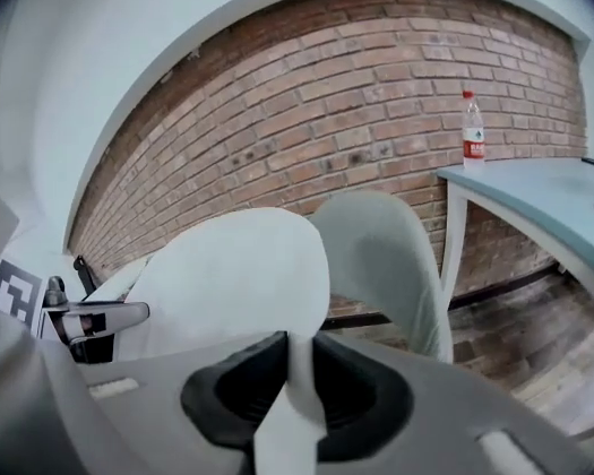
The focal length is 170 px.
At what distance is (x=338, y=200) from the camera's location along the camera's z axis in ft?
1.222

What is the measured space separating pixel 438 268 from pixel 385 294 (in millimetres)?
529

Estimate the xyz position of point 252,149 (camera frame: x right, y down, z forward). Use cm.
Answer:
(-15.2, -30.8, 55.7)

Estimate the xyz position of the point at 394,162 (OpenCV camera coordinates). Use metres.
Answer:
(0.316, -0.250, 0.497)

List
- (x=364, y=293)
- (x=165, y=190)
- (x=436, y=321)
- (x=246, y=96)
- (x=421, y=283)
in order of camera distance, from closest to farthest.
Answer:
(x=436, y=321), (x=421, y=283), (x=364, y=293), (x=246, y=96), (x=165, y=190)

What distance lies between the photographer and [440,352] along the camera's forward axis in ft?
0.558

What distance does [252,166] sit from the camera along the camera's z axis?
1.918ft

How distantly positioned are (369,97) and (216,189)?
63.0 cm

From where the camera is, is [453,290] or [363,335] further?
[363,335]

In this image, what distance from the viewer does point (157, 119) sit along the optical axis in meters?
0.533

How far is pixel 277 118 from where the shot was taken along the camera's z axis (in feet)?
1.634

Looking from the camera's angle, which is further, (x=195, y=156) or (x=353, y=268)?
(x=195, y=156)

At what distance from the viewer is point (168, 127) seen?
548 millimetres

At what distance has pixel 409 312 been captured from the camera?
0.263 meters

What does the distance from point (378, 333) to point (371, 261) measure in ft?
2.334

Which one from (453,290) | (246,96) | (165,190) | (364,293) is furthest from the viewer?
(165,190)

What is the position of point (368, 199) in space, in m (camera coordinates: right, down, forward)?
(0.140, -0.076, 0.321)

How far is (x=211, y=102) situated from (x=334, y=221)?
60.6cm

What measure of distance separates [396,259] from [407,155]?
1.330 ft

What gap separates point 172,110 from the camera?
1.681 ft

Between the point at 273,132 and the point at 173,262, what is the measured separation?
50.7cm

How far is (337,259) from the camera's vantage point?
0.408 metres
